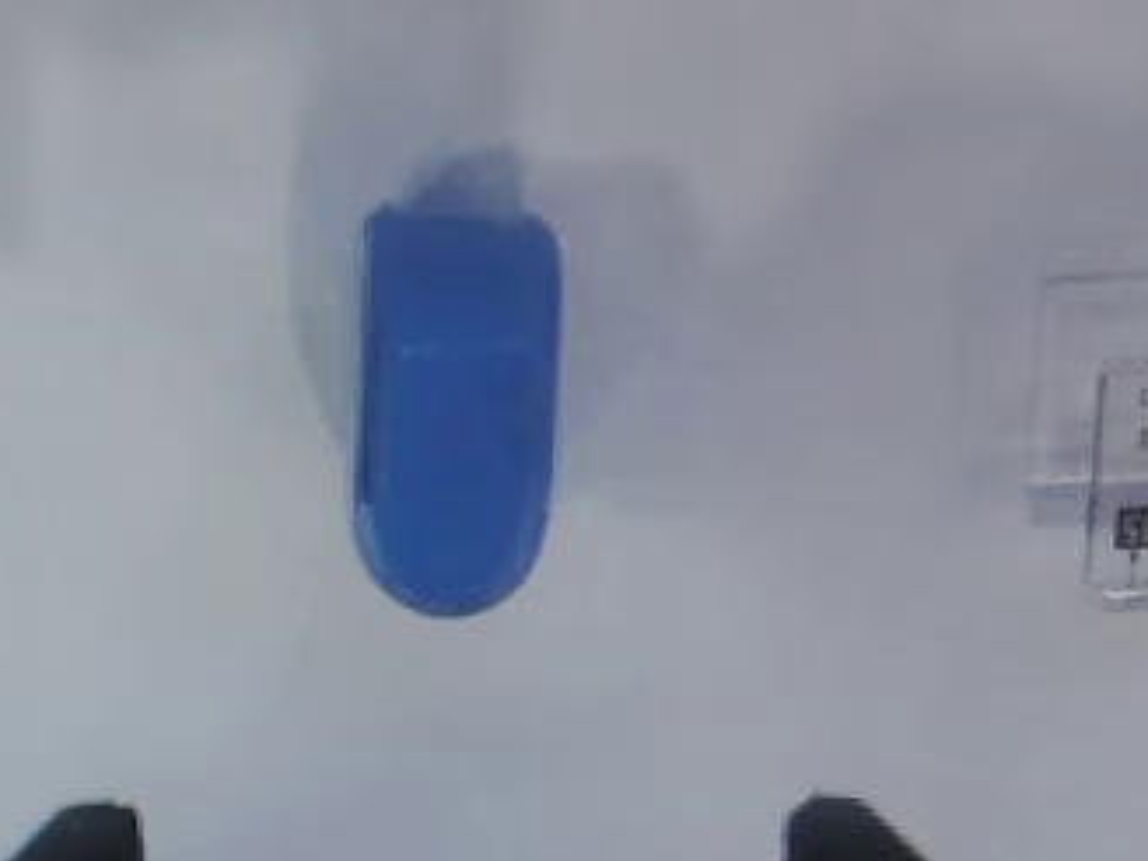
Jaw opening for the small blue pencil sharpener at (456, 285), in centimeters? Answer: around 1.8 centimeters
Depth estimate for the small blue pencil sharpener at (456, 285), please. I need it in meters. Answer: around 0.164 meters
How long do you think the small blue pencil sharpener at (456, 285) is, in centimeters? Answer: around 3.9 centimeters
